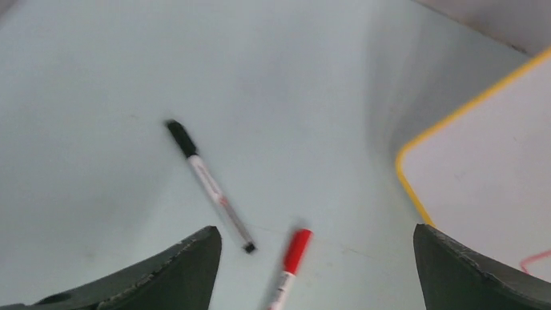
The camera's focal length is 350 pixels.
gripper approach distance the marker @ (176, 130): 6.5 inches
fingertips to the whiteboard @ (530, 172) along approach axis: 4.7 inches
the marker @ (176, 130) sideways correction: left 5.2 inches
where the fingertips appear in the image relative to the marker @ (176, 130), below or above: below
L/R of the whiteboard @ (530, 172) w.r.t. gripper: right
